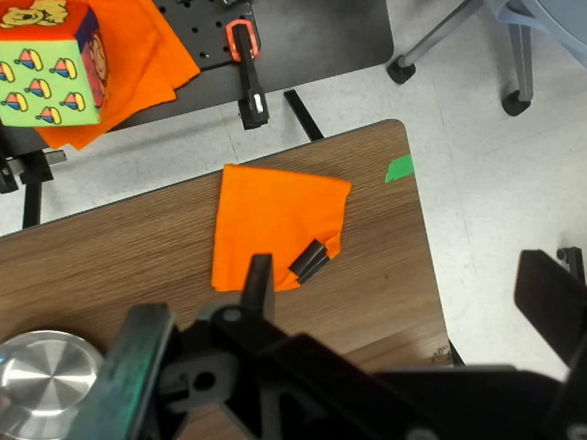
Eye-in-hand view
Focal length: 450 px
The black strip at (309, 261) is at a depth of 0.556m.
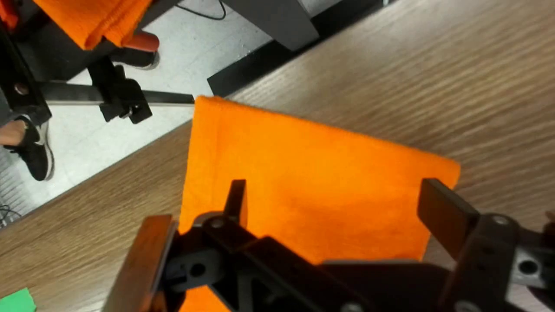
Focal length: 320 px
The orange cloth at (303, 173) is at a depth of 0.199m.
